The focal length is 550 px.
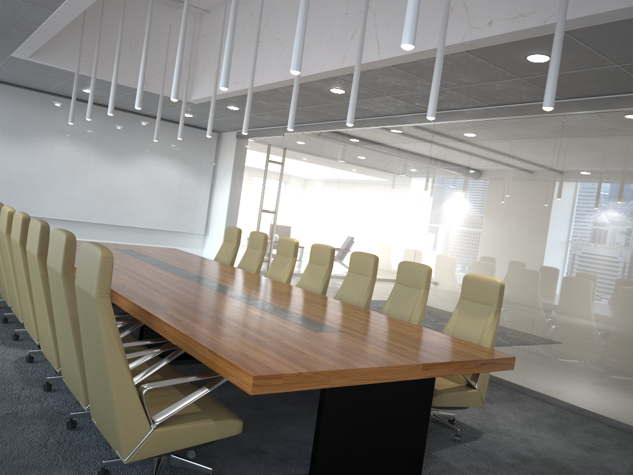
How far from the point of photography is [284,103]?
8926 millimetres

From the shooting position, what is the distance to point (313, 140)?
10.4 meters

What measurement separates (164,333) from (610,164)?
5031mm

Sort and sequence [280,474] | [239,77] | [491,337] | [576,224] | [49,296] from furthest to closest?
[239,77] > [576,224] > [491,337] > [49,296] > [280,474]

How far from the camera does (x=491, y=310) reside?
16.4 ft

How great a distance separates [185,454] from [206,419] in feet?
2.27

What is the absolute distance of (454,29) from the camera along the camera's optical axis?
5.09 metres

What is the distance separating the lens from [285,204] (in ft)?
35.8

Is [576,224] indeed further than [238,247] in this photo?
No

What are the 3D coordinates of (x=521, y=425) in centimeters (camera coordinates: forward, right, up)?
(533, 199, -183)

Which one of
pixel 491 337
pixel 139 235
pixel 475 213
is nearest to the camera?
pixel 491 337

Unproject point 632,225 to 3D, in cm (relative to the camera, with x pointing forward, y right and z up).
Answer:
(574, 331, 13)

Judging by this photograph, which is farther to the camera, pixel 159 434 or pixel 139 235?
pixel 139 235

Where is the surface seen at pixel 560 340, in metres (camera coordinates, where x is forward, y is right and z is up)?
(6.24, 2.78, -1.17)

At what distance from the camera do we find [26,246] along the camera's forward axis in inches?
175

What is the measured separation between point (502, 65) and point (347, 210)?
4320 millimetres

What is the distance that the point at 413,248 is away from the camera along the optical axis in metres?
8.14

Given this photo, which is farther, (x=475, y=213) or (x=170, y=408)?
(x=475, y=213)

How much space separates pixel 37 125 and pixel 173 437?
388 inches

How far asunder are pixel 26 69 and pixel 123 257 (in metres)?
4.44

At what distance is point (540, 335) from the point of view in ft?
21.1

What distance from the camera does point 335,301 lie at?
569cm

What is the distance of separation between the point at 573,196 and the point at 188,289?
4.40 meters
